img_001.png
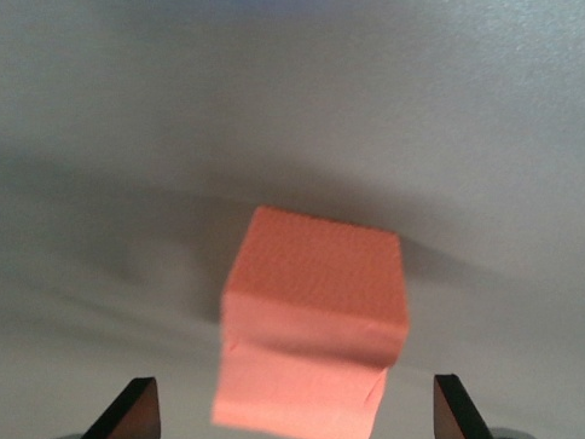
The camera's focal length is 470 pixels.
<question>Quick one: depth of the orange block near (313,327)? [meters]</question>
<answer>0.147</answer>
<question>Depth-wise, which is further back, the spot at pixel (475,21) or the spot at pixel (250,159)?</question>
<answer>spot at pixel (250,159)</answer>
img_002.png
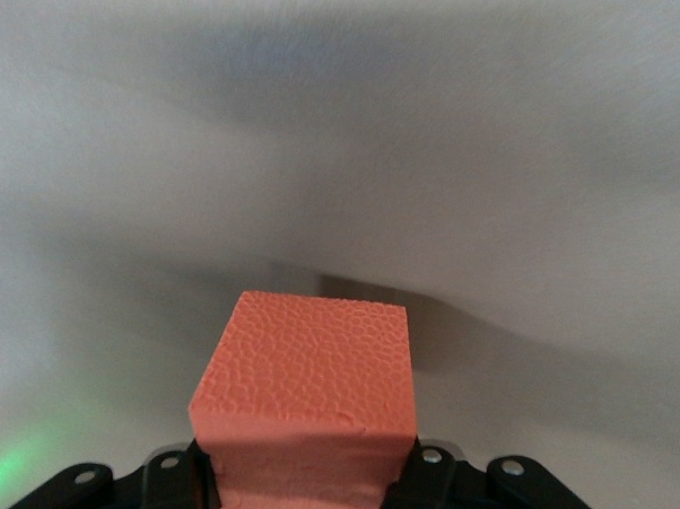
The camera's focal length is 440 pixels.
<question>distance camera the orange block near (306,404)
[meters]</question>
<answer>0.115</answer>
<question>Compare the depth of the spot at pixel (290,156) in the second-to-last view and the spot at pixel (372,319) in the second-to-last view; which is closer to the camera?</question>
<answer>spot at pixel (372,319) in the second-to-last view</answer>
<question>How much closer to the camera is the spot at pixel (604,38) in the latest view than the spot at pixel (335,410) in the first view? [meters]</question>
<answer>0.043</answer>
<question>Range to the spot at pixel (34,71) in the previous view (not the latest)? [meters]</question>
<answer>0.184</answer>
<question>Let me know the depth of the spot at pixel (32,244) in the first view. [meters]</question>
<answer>0.224</answer>
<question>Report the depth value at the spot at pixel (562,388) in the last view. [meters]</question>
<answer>0.165</answer>
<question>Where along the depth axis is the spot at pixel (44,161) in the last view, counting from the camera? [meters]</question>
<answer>0.211</answer>
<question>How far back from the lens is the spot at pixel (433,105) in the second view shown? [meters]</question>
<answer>0.143</answer>
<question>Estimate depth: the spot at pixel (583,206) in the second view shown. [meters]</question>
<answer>0.137</answer>
